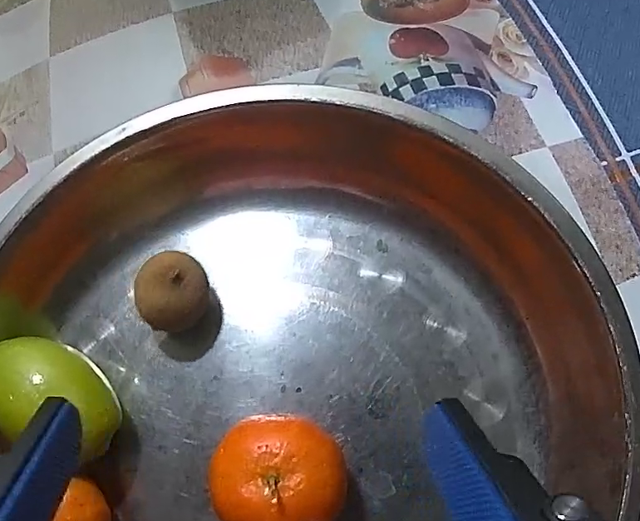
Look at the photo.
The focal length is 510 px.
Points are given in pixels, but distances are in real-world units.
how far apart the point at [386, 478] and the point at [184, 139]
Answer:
134 mm
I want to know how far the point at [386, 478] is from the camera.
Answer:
156 mm
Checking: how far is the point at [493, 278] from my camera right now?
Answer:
168 mm
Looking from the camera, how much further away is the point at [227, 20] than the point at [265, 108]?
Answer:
52 mm
